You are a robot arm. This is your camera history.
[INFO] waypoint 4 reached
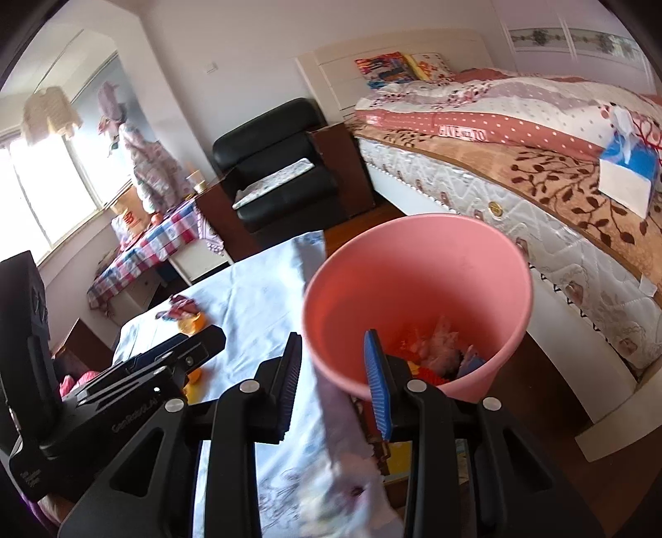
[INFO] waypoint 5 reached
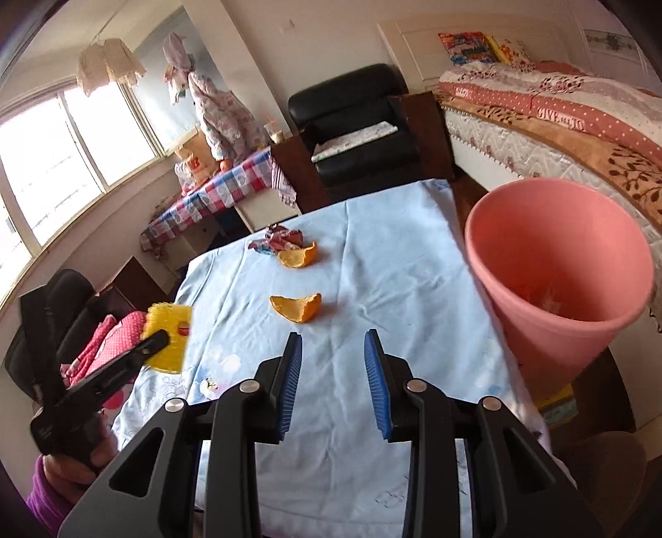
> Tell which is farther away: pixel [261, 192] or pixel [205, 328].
pixel [261, 192]
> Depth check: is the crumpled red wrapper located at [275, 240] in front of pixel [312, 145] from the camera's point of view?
Yes.
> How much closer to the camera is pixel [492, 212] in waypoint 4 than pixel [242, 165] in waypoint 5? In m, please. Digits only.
0.829
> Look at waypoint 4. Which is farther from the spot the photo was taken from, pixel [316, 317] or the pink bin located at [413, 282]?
pink bin located at [413, 282]
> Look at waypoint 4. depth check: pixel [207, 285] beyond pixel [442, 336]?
Yes.
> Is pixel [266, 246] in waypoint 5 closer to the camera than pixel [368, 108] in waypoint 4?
Yes.
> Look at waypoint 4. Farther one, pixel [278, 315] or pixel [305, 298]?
pixel [278, 315]
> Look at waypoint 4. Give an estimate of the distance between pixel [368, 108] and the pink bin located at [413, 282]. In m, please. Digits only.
1.200
